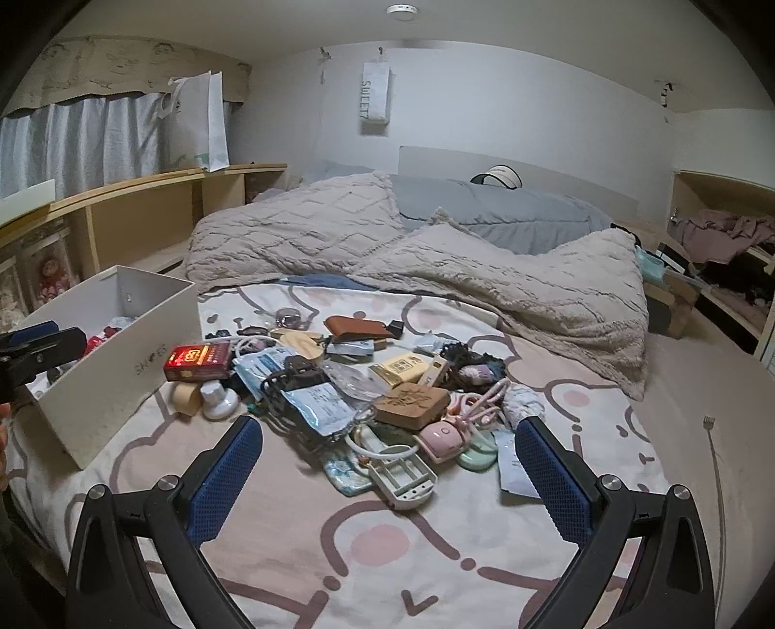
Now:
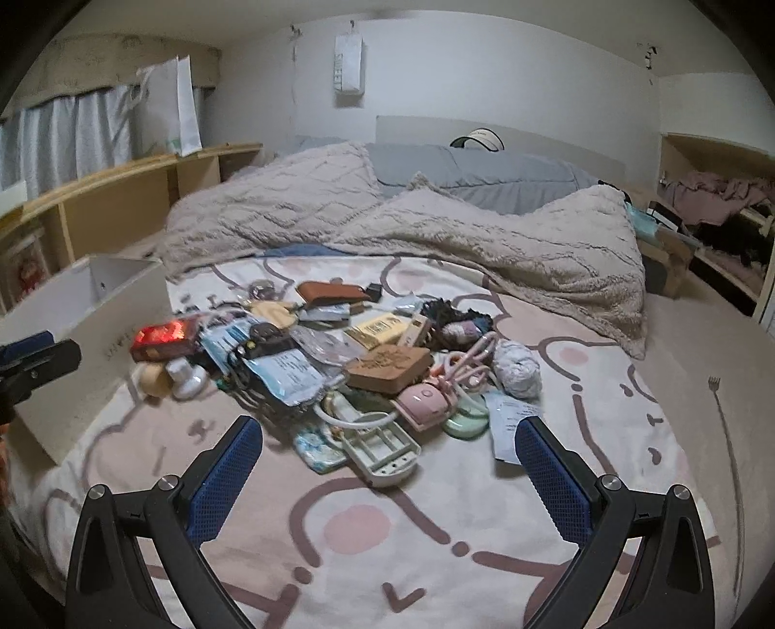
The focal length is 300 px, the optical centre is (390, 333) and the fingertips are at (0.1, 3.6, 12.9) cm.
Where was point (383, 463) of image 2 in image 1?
[405, 489]
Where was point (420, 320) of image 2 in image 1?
[440, 362]
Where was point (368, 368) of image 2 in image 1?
[393, 405]
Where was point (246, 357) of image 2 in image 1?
[283, 388]
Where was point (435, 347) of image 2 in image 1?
[452, 387]
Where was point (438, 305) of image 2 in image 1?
[456, 348]
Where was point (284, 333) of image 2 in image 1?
[315, 367]
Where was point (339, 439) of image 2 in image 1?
[365, 466]
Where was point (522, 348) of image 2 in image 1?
[530, 392]
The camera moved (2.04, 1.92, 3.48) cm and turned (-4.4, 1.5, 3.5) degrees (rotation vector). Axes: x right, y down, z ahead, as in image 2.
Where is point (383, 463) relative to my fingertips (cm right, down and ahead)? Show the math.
Same point in image 1: (405, 489)
Lens distortion: too large to triangulate
Estimated depth ≈ 21.6 cm
Right of the camera ≈ -0.5 cm
Down from the camera ≈ 10.0 cm
Offset = (right, down, depth) - fingertips = (-0.5, 10.0, 21.6) - (0.1, 3.6, 12.9) = (-0.6, 6.4, 8.7) cm
Between the fingers? no
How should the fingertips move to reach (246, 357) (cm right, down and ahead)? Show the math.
Same point in image 1: (283, 388)
Lens distortion: too large to triangulate
Estimated depth ≈ 27.0 cm
Right of the camera ≈ -14.1 cm
Down from the camera ≈ 2.4 cm
Offset = (right, down, depth) - fingertips = (-14.1, 2.4, 27.0) - (0.1, 3.6, 12.9) = (-14.2, -1.2, 14.1) cm
Between the fingers? no
